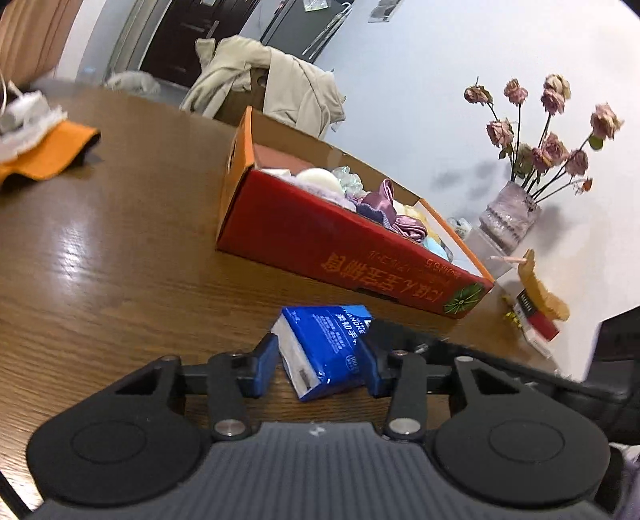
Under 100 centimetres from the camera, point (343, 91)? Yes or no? No
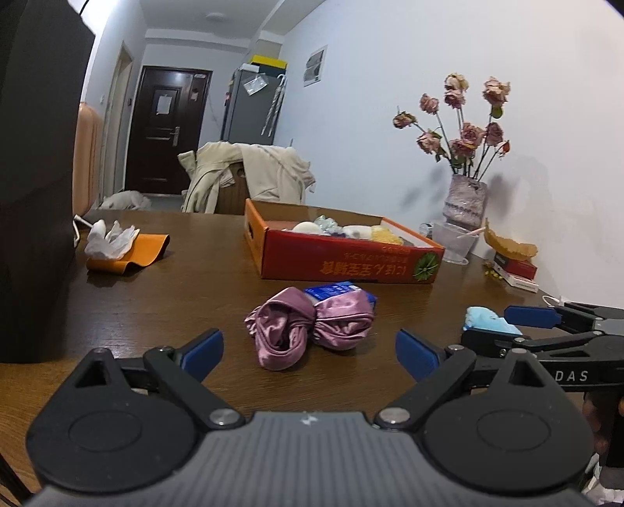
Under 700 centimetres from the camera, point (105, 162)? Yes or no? Yes
